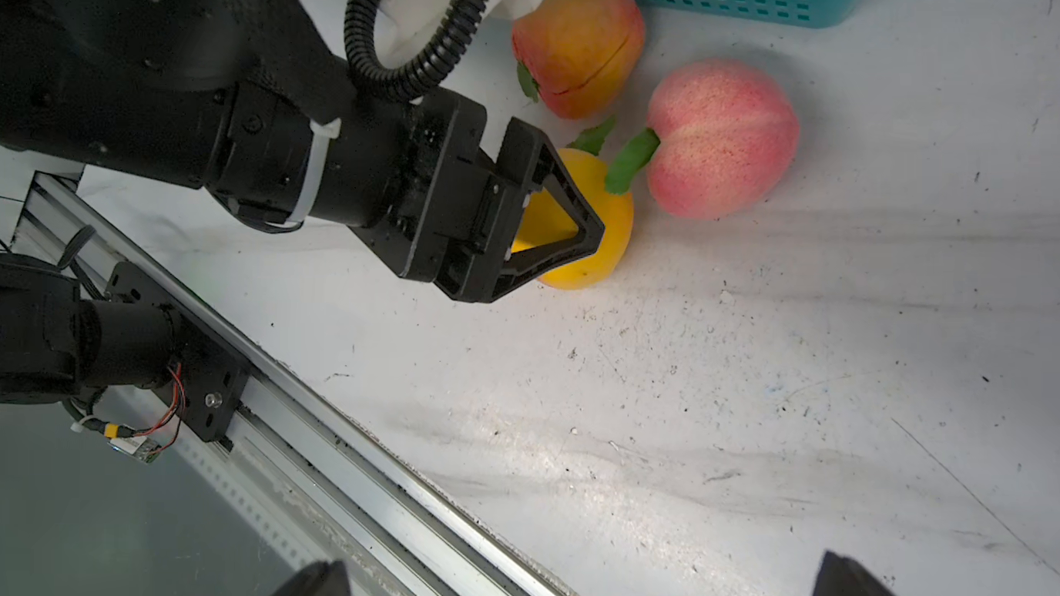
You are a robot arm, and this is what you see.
[request] Which side of the photo, bottom or top, should a crop start from so that the green leaf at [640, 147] disappears before the yellow-orange round toy peach at [578, 41]?
[reply] bottom
[request] Treating the picture as a map oriented with north at the top, which is further south: the green leaf or the yellow-orange round toy peach at [578, 41]?
[reply] the green leaf
[request] Compared with the right side of the image, does the left side show less or more of the reddish peach at [722, 118]?
[reply] less
[request] If the camera pans steadily, which direction, left or right, keeps the reddish peach at [722, 118] in view the longest?
[reply] right
